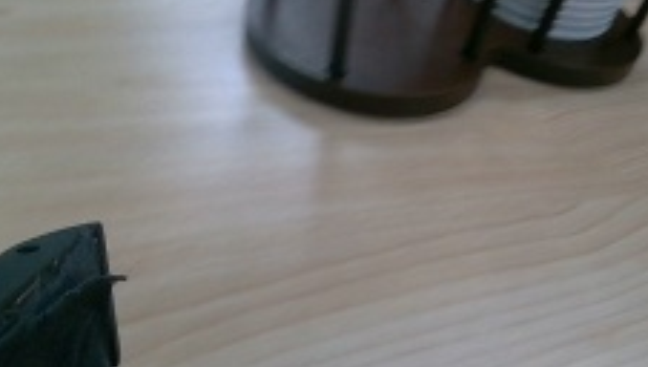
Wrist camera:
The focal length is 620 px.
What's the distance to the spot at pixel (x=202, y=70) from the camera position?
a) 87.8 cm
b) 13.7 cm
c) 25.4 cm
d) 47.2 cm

c

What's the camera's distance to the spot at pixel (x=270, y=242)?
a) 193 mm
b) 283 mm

a

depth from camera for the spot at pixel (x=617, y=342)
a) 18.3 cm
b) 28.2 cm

a

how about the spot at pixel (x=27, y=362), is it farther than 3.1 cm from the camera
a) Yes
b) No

a

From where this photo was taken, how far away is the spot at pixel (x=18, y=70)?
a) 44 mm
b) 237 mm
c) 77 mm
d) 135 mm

b

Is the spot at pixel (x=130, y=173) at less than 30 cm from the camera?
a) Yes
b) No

a

